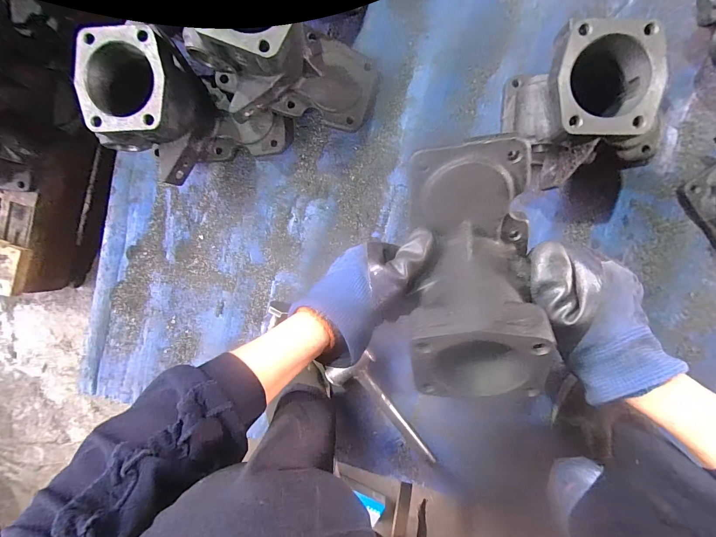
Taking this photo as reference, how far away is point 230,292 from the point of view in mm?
487

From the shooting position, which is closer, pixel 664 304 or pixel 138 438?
pixel 138 438

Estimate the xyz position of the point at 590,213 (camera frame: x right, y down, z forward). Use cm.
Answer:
(31.1, -7.4, 44.6)

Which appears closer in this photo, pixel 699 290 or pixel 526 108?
pixel 526 108

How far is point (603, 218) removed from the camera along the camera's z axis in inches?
17.45

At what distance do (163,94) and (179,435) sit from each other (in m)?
0.316

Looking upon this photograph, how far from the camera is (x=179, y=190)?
1.540ft

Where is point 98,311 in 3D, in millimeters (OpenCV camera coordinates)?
(-390, 64, 499)

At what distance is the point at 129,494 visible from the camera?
0.588 ft

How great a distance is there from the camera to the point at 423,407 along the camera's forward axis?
1.639ft

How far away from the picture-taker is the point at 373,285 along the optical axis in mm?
289

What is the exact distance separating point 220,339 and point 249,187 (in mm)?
227

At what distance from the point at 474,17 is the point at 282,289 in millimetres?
442

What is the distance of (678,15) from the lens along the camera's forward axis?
40.2cm

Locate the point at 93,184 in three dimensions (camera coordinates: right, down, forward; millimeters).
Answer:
(-479, -153, 603)

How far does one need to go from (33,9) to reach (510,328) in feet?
2.220

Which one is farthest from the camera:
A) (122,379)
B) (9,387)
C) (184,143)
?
(9,387)

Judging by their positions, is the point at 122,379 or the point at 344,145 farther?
the point at 122,379

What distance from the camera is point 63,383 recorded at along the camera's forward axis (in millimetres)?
674

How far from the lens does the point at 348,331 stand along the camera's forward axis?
276mm

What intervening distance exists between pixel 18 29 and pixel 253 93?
0.333 metres

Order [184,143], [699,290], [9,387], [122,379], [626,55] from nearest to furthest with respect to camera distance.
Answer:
[626,55], [184,143], [699,290], [122,379], [9,387]

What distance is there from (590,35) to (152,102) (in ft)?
1.380
